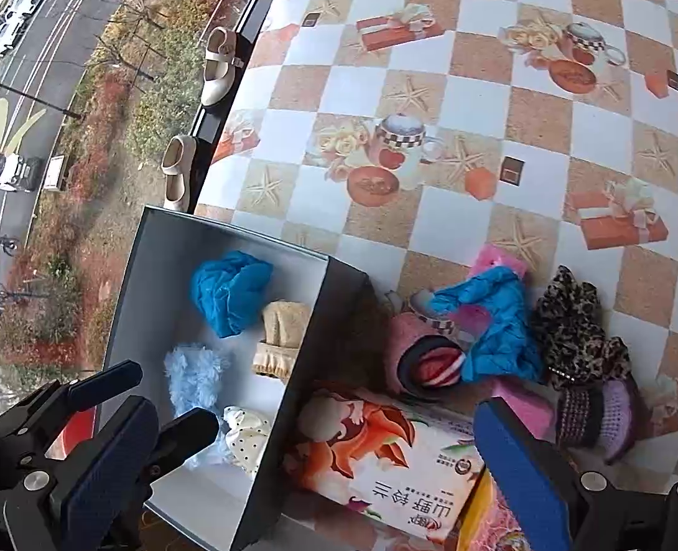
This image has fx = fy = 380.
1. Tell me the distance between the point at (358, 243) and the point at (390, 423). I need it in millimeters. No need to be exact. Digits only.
168
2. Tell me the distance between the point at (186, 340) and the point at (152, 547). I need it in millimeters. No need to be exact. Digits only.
831
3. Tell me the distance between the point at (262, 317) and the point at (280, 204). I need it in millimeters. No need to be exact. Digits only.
122
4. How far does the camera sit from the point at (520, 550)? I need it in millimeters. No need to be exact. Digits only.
148
